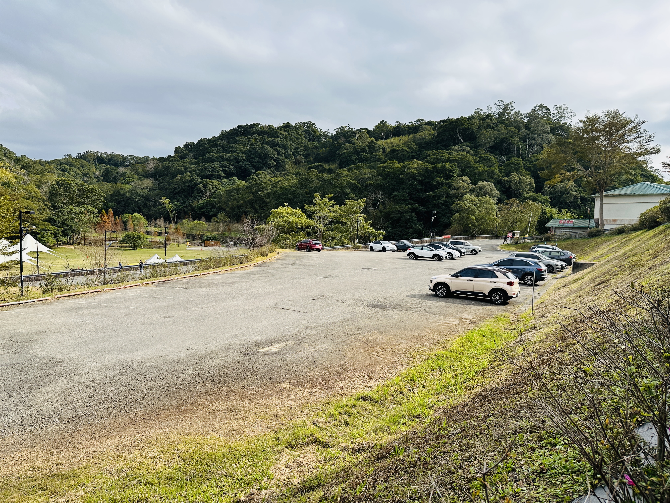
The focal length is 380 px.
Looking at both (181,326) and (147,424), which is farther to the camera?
(181,326)

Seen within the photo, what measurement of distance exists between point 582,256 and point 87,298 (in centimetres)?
3764

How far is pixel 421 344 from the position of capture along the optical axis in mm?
10391

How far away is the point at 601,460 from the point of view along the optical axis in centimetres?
213

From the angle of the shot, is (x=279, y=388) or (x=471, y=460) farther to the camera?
(x=279, y=388)

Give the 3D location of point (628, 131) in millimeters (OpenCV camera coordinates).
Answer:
(34772, -14171, 45531)

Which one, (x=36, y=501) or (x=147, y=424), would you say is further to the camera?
(x=147, y=424)

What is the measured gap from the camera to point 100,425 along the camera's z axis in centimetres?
623

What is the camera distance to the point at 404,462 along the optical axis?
420 centimetres

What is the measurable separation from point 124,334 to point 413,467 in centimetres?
1021

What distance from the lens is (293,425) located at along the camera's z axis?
239 inches

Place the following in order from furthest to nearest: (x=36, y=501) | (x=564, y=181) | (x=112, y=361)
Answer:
(x=564, y=181), (x=112, y=361), (x=36, y=501)

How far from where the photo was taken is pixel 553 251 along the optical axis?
2889 centimetres

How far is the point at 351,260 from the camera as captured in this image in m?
34.2

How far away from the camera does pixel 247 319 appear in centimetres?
1334

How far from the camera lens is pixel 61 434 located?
5977 mm

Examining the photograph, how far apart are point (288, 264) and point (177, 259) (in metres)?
16.5

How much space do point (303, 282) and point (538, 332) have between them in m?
14.2

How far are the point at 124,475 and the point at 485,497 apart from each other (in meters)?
4.50

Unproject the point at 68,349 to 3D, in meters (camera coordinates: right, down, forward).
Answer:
(-6.92, 2.55, 9.96)

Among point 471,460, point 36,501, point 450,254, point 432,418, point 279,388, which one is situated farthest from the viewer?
point 450,254

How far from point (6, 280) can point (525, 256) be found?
105 feet

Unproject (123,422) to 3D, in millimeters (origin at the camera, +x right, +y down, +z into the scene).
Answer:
(-3492, 2812, 6340)
